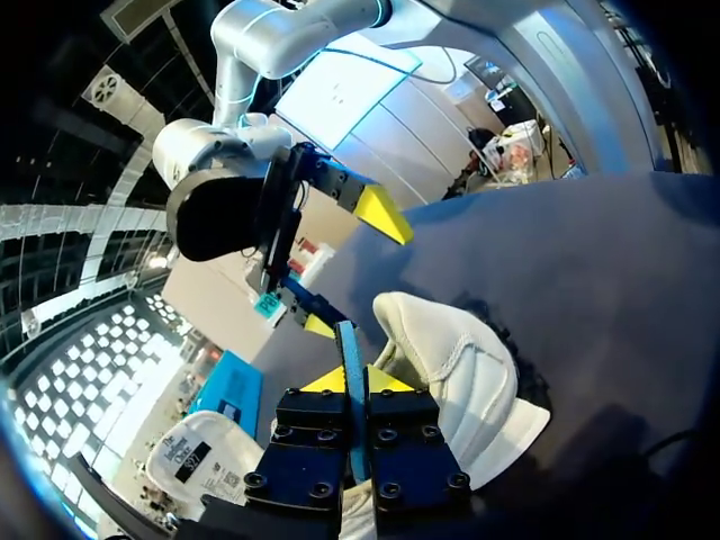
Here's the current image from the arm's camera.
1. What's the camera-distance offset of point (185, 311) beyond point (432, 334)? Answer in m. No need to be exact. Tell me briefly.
2.1 metres farther.
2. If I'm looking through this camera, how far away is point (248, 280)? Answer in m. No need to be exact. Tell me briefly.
Approximately 1.7 metres.
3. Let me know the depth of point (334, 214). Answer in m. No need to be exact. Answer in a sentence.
I'd estimate 2.1 metres.
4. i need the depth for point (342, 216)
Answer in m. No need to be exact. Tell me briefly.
2.1 metres, roughly.
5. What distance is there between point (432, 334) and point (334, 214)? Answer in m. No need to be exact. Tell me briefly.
About 2.1 metres apart.
